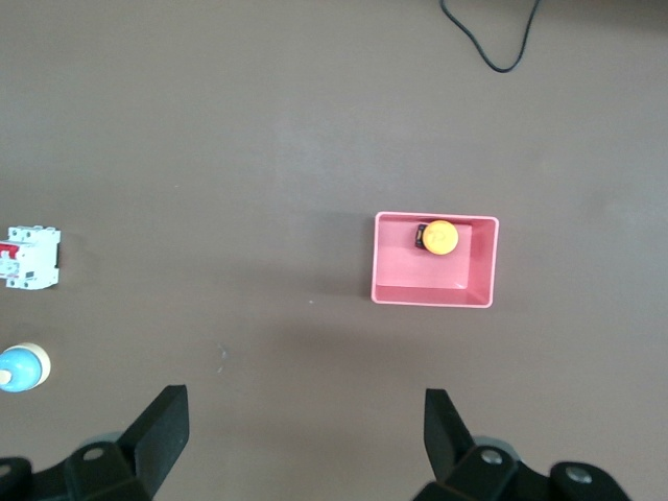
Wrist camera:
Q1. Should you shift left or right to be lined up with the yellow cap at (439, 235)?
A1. Confirmed: right.

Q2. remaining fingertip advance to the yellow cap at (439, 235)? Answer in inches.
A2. 12in along the approach axis.

